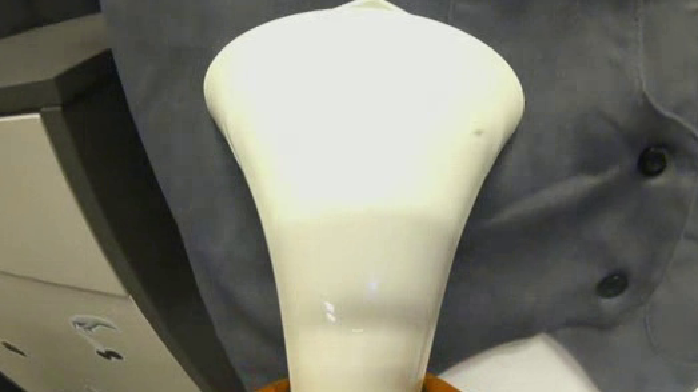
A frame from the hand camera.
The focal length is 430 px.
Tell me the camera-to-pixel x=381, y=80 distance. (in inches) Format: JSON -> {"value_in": 4.8}
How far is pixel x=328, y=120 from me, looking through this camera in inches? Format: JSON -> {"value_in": 4.7}
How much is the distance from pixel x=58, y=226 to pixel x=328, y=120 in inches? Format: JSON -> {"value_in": 8.1}
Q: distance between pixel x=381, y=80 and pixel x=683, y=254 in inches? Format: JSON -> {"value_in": 7.5}
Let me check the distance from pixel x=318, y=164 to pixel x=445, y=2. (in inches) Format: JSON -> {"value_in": 3.5}
